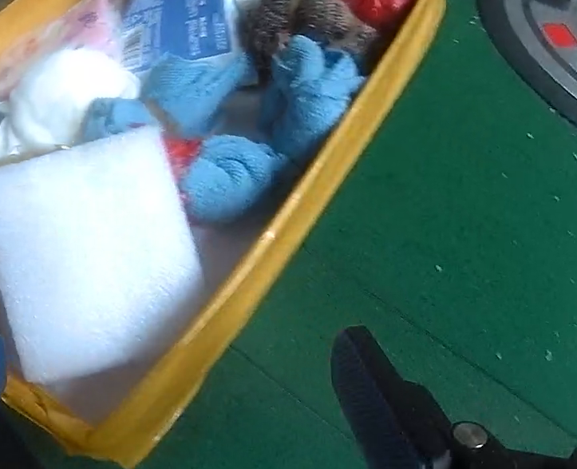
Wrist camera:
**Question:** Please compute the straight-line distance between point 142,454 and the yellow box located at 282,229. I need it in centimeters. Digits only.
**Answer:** 9.1

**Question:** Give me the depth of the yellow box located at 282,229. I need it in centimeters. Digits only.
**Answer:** 16.1

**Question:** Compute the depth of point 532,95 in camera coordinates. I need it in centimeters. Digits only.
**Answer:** 24.1

